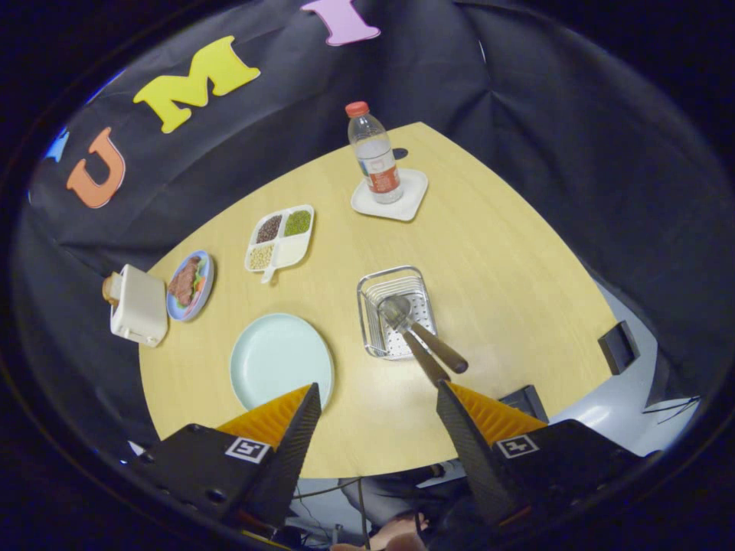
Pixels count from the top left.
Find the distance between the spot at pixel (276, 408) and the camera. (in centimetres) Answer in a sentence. From the viewpoint of this photo, the spot at pixel (276, 408) is 10.1 cm away.
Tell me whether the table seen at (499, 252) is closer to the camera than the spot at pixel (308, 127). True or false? True
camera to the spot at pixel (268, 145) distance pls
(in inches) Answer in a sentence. Seen from the camera, the spot at pixel (268, 145) lies at a depth of 25.0 in.
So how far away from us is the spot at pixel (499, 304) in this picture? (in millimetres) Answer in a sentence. Along the camera's viewing axis, the spot at pixel (499, 304) is 301 mm out.
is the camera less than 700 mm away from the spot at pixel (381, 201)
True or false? True
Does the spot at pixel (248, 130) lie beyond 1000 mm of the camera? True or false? False
